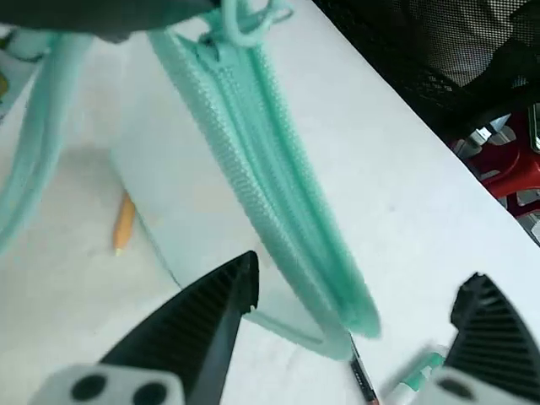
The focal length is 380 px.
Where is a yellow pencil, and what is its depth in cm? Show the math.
Position in the image: (126, 215)
Edges: (116, 254), (131, 200)
Span in the image = sqrt((131 - 116)^2 + (254 - 200)^2) = 56 px
Physical span: about 4.2 cm
Distance from the camera = focal length * physical span / span in the image = 380 * 4.2 / 56 = 28.5 cm
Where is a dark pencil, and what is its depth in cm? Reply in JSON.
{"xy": [364, 384], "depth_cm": 32.3}
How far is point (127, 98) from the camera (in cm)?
31.6
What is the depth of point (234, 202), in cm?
32.8
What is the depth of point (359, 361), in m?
0.328
